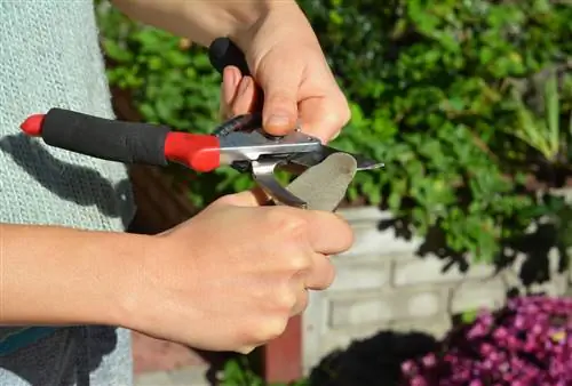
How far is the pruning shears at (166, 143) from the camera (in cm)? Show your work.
Edge pixels: (29, 116), (344, 195)
Real span parallel to the image plane ~ 34.2 cm
Span in the image = sqrt((344 - 29)**2 + (195 - 116)**2) = 325 px
Focal length ~ 930 px
Distance = focal length * real span / span in the image = 930 * 34.2 / 325 = 97.9 cm
